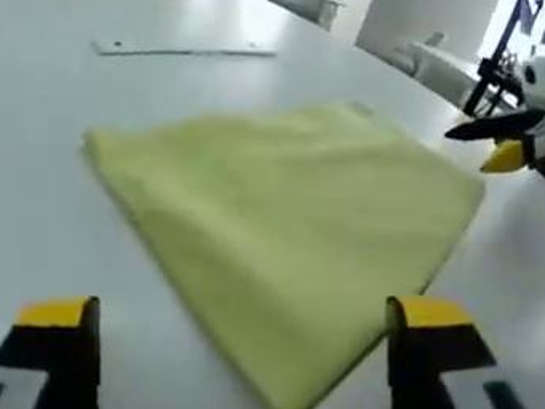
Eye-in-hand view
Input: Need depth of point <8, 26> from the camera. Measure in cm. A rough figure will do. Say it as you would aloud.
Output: Thirty-three centimetres.
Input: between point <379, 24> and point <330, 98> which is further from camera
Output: Point <379, 24>.
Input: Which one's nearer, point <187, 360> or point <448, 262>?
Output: Point <187, 360>.
